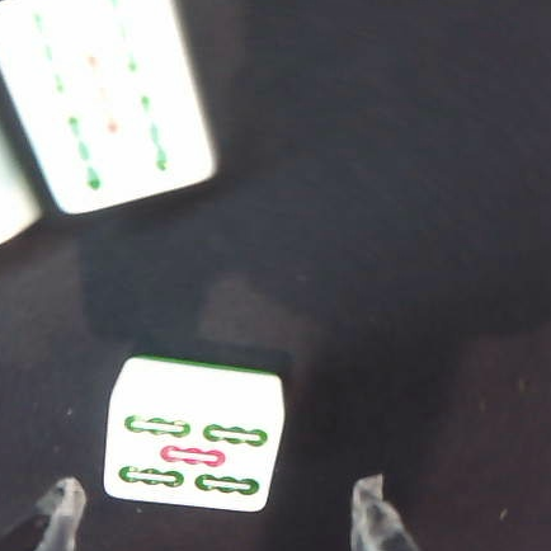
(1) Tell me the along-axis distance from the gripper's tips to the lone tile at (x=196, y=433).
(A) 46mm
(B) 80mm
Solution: (A) 46mm
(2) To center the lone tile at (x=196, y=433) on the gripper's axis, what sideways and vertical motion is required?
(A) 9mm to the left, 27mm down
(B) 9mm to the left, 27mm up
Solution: (A) 9mm to the left, 27mm down
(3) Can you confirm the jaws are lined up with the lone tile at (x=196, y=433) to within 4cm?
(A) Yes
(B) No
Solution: (A) Yes
